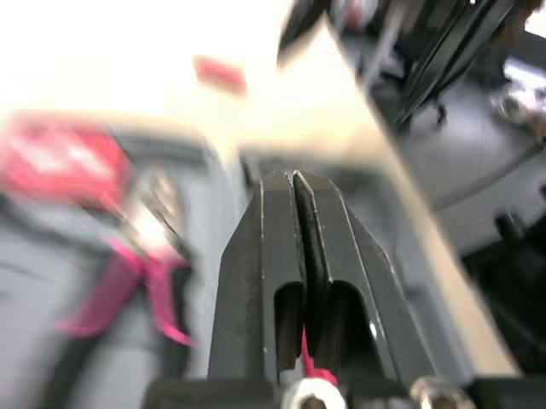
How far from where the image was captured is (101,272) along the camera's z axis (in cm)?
15.3

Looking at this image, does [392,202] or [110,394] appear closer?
[110,394]

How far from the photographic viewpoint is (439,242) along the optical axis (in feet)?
0.783

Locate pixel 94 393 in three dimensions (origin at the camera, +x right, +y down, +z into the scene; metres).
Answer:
(-0.066, 0.070, 0.121)

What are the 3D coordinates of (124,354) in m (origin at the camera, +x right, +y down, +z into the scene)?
(-0.060, 0.061, 0.133)

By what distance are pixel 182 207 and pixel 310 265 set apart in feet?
0.448

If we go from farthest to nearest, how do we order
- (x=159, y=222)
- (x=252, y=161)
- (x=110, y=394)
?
(x=252, y=161), (x=159, y=222), (x=110, y=394)

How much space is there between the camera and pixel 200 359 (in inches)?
5.43

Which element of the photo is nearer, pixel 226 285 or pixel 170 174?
pixel 226 285

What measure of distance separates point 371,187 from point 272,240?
0.199 meters

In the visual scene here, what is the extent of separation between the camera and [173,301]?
0.150 metres

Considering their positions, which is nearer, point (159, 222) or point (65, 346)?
point (65, 346)

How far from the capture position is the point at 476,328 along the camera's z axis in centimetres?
19.6

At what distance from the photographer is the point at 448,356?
170mm

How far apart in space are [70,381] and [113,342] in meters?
0.019

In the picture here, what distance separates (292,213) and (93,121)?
22.1 cm

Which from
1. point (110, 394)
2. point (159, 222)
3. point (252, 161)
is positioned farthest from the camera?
point (252, 161)

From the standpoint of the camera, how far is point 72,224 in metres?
0.166

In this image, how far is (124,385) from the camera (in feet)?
0.413

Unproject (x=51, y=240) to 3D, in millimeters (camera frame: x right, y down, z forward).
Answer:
(-105, 18, 157)

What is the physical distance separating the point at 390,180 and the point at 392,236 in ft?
0.186

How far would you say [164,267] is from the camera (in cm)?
15.9

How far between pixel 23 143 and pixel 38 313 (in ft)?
0.399
